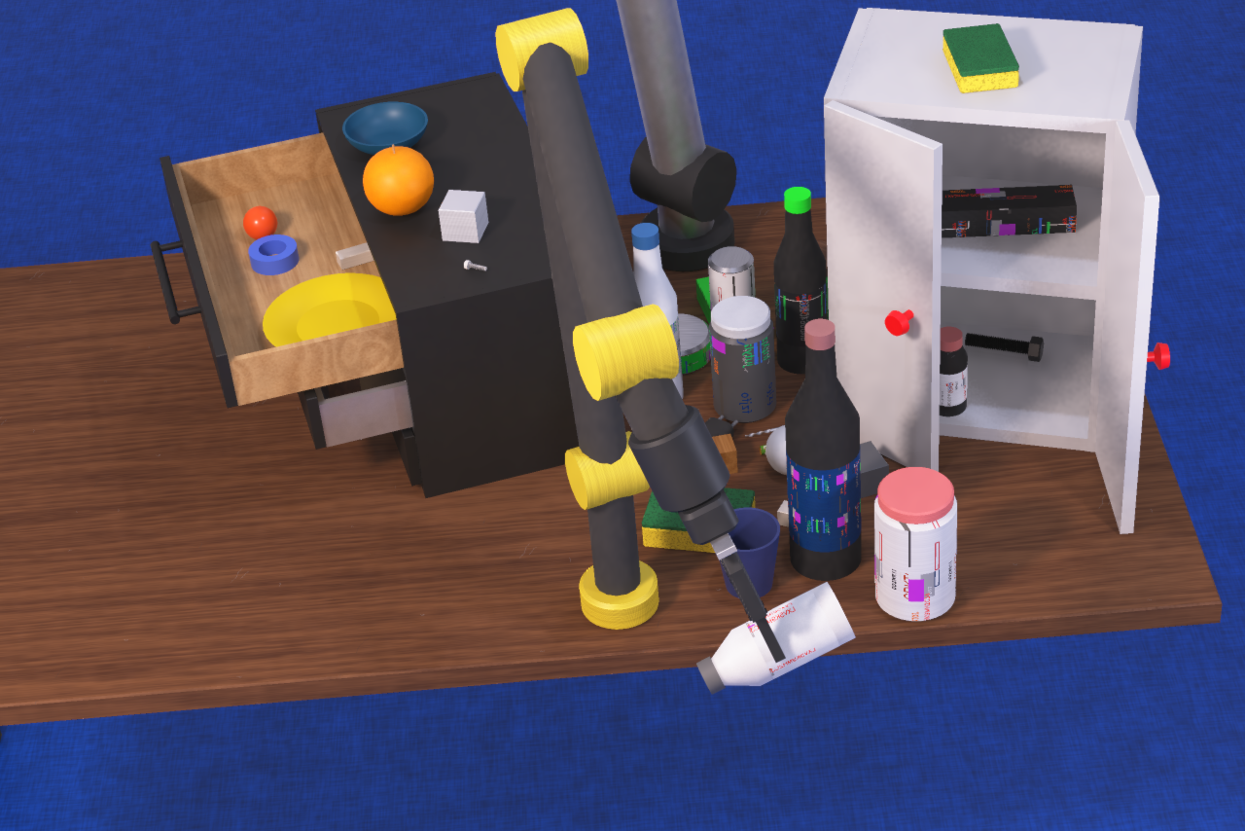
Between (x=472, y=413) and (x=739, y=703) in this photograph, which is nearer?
(x=472, y=413)

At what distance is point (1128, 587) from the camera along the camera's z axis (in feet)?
8.12

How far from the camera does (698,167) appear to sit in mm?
2907

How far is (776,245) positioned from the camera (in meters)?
3.02

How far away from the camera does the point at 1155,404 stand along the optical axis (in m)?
4.13

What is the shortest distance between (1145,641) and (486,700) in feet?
3.33

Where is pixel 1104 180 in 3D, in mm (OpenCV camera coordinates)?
(492, -240, 2438)

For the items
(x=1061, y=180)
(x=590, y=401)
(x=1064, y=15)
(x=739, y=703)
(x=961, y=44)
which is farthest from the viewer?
(x=1064, y=15)

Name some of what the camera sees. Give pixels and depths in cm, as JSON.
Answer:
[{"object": "jar", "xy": [742, 359], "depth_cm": 267.5}, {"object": "bowl", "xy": [385, 126], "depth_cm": 281.2}]

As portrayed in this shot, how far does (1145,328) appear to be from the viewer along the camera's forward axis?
2373mm

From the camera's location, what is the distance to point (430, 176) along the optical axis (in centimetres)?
264.5

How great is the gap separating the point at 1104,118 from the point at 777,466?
20.81 inches

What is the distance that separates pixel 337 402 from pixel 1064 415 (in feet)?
2.66

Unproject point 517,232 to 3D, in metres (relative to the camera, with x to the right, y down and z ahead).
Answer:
(-0.115, -0.201, 2.625)

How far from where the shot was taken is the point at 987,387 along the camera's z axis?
2.73 metres

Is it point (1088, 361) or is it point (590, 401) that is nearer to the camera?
point (590, 401)

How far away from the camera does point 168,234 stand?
4788 millimetres

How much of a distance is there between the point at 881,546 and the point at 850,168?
39.3 centimetres
